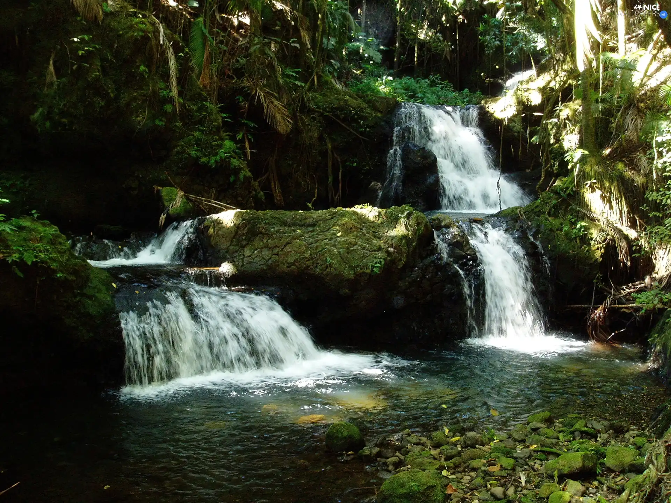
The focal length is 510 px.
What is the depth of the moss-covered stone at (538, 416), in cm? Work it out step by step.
Opposite edges: (527, 420), (551, 416)
Real size ≈ 23.9 cm
Apparent size = √((551 − 527)² + (420 − 416)²) = 24 px
Depth = focal length × real size ÷ apparent size = 510 × 23.9 ÷ 24 = 507.9 cm
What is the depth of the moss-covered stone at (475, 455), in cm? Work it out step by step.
Opposite edges: (461, 457), (487, 452)
Real size ≈ 21.8 cm
Apparent size = √((487 − 461)² + (457 − 452)²) = 26 px
Depth = focal length × real size ÷ apparent size = 510 × 21.8 ÷ 26 = 427.6 cm
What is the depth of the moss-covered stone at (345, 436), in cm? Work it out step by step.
Opposite edges: (325, 438), (363, 438)
Real size ≈ 33.3 cm
Apparent size = 363 − 325 = 38 px
Depth = focal length × real size ÷ apparent size = 510 × 33.3 ÷ 38 = 446.9 cm
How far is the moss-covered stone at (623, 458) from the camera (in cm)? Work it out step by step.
Opposite edges: (605, 458), (636, 458)
Real size ≈ 23.6 cm
Apparent size = 636 − 605 = 31 px
Depth = focal length × real size ÷ apparent size = 510 × 23.6 ÷ 31 = 388.3 cm
